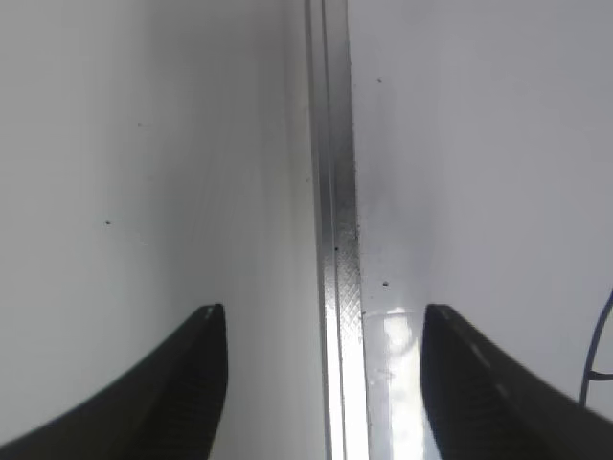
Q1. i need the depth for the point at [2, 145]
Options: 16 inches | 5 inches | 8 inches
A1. 8 inches

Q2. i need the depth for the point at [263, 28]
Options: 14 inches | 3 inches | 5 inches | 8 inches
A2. 8 inches

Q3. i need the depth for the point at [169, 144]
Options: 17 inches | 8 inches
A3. 8 inches

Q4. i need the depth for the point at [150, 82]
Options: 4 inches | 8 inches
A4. 8 inches

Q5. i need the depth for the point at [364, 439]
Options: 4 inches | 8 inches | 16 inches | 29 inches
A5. 8 inches

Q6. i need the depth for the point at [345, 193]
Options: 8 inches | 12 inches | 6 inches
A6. 8 inches

